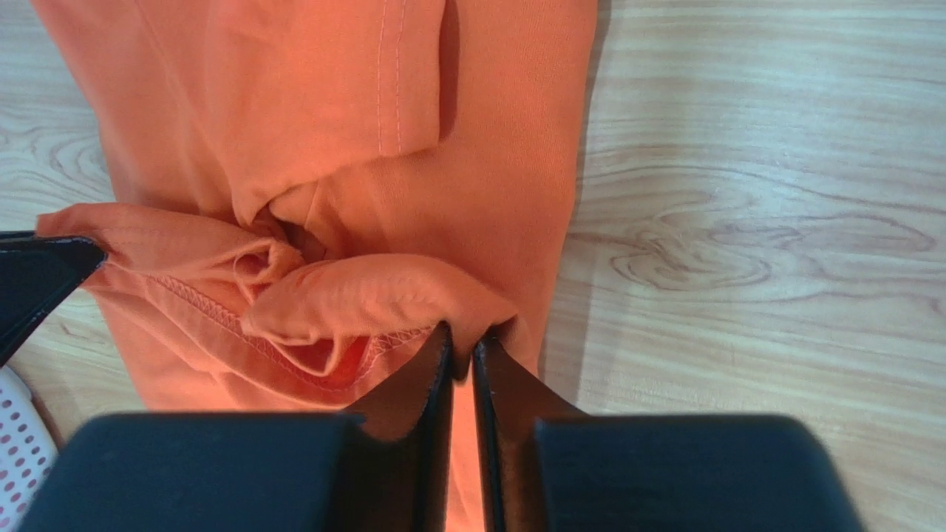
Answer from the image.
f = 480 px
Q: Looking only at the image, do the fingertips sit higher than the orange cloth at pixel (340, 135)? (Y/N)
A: N.
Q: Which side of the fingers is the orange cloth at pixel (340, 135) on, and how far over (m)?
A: Roughly 0.040 meters to the left for the orange cloth at pixel (340, 135).
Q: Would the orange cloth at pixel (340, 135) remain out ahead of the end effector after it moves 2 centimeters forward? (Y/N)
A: Y
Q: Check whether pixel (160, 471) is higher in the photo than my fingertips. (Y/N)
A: N.
